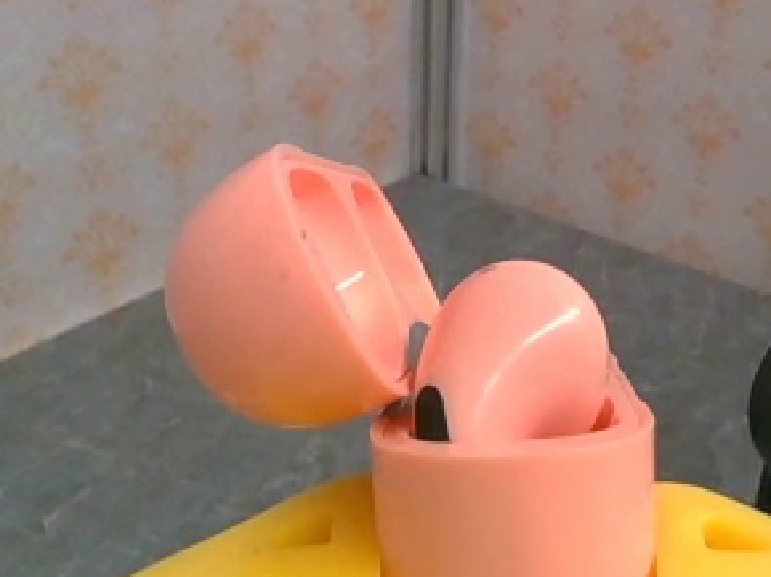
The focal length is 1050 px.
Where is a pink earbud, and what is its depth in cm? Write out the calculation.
Pixel: (511, 368)
Opposite edges: (421, 352), (607, 352)
Apparent span = 607 - 421 = 186 px
True span ~ 1.5 cm
Distance = focal length * true span / apparent span = 1050 * 1.5 / 186 = 8.5 cm
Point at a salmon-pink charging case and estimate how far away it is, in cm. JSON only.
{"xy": [517, 541], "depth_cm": 7.1}
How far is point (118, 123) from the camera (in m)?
0.724
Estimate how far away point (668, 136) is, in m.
0.866
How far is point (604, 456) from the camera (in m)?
0.072
